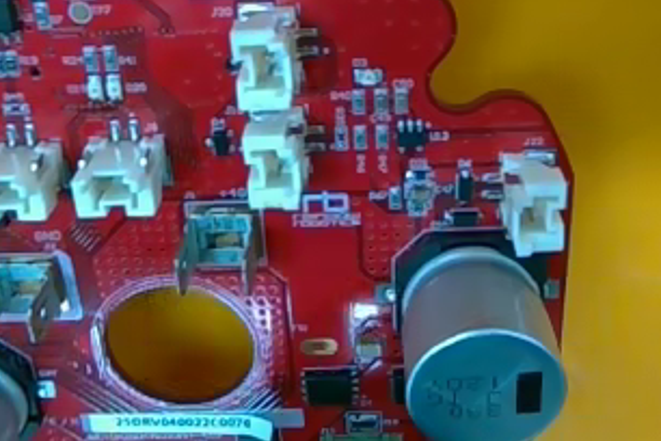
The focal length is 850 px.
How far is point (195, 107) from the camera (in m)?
0.096
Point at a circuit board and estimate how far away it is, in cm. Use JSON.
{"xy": [68, 111], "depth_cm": 9.6}
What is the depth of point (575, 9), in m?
0.103
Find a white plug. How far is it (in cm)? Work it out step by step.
Pixel: (536, 204)
Edge pixels: (535, 158), (535, 254)
Size in pixels = 254 − 158 = 96 px
Actual size ≈ 1.1 cm
Depth = focal length × actual size ÷ size in pixels = 850 × 1.1 ÷ 96 = 9.7 cm
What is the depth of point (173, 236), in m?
0.102
